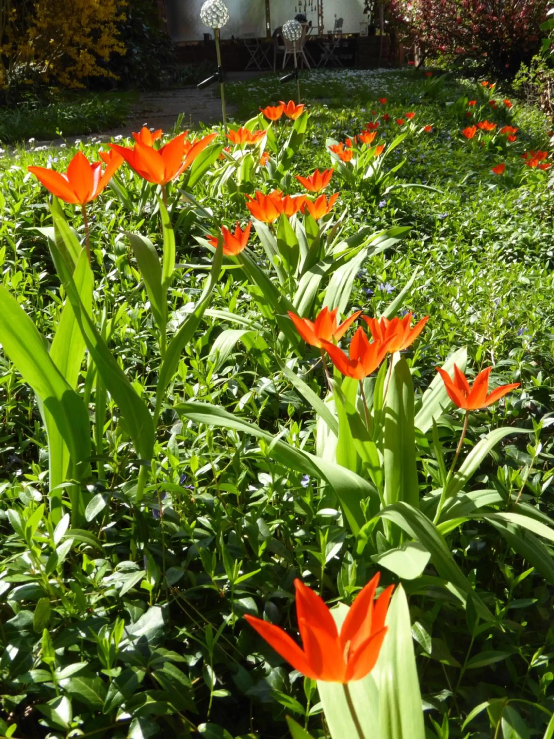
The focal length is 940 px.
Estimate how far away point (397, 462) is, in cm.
68.2
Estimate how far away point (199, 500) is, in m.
0.75
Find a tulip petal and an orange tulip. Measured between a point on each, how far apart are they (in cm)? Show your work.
Tulip petal: pixel (360, 616), depth: about 53.3 cm
Orange tulip: pixel (327, 636), depth: about 52.5 cm
Offset across the image: about 2.1 cm
Depth offset = 53.3 - 52.5 = 0.8 cm
Straight-line distance = sqrt(offset across the image^2 + depth offset^2) = sqrt(2.1^2 + 0.8^2) = 2.2 cm
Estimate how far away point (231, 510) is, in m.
0.74
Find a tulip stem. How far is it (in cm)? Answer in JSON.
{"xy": [452, 468], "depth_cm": 68.0}
